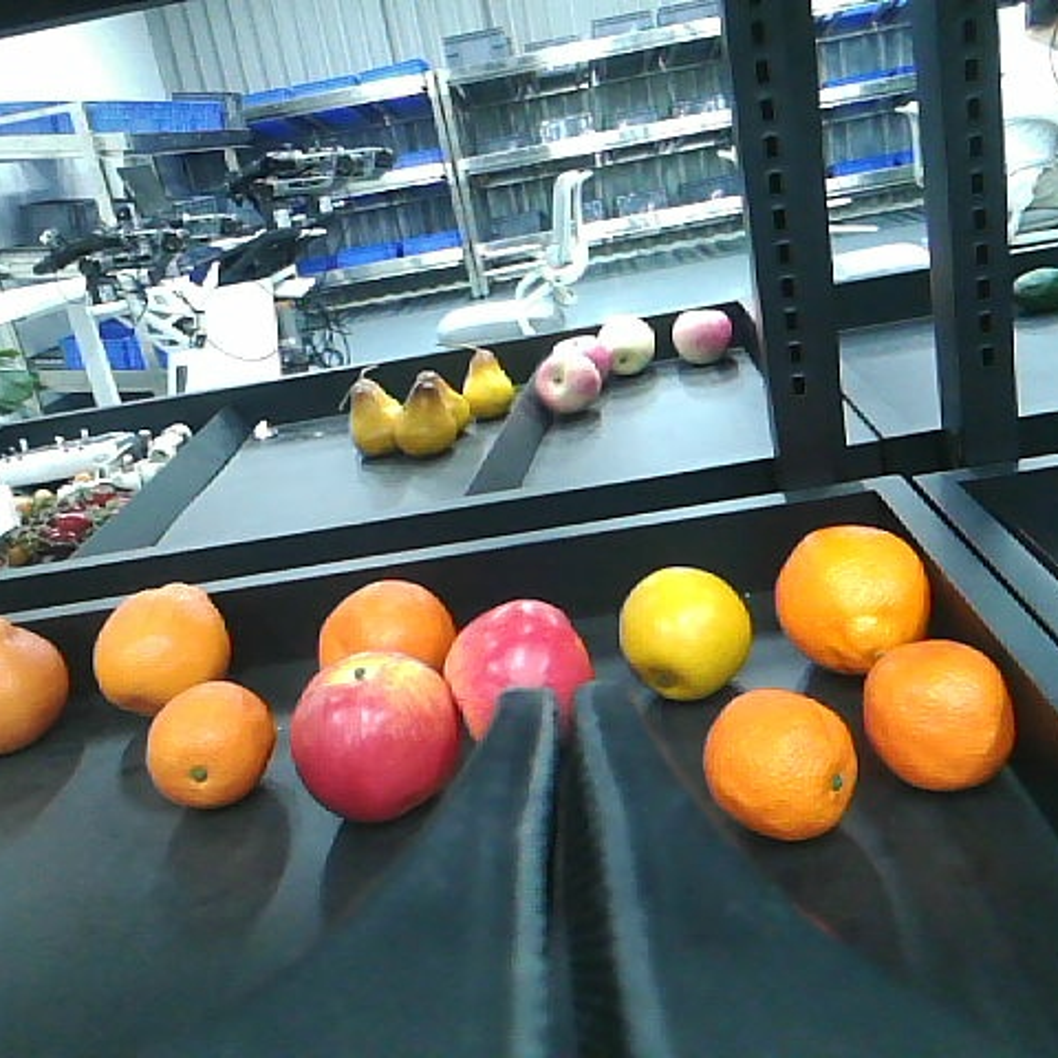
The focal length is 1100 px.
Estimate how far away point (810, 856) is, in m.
0.55
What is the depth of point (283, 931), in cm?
55.9
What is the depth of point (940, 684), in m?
0.55
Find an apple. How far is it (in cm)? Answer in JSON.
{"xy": [375, 732], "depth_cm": 59.1}
